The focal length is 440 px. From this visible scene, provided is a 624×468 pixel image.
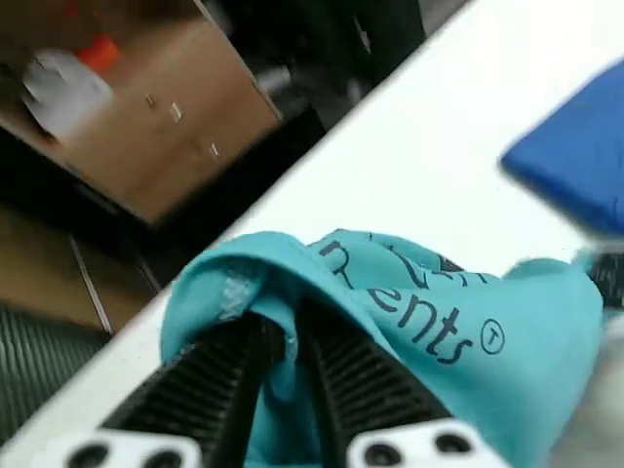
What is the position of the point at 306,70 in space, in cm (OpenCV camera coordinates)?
(-2.4, -69.0, 188.9)

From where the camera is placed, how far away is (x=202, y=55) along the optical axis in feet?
4.822

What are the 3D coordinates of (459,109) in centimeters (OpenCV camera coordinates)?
(16.0, -13.2, 47.9)

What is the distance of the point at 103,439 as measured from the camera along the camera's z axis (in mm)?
72

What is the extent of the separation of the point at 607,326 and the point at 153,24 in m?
1.709

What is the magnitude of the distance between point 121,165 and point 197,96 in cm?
36.2

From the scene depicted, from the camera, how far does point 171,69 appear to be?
4.742ft

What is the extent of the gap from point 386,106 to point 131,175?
1307mm

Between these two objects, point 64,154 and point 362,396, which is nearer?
point 362,396

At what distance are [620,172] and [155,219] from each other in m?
1.684

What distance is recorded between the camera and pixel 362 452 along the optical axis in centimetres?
7.1

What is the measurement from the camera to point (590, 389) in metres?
0.313

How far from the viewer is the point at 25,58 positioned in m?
1.461

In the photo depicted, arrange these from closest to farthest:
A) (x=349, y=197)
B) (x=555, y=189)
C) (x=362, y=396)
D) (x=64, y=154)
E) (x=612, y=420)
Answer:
1. (x=362, y=396)
2. (x=612, y=420)
3. (x=555, y=189)
4. (x=349, y=197)
5. (x=64, y=154)

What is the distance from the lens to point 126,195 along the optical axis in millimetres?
1646

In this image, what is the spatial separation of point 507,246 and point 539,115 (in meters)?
0.144

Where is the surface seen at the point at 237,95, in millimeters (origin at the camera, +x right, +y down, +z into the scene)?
(-277, -506, 1632)

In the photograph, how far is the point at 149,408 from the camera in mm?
84

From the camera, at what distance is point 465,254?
401 millimetres

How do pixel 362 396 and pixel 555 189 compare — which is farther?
pixel 555 189

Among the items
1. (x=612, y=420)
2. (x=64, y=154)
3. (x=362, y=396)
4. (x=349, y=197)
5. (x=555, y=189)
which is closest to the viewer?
(x=362, y=396)

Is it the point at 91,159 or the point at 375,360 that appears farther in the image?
the point at 91,159
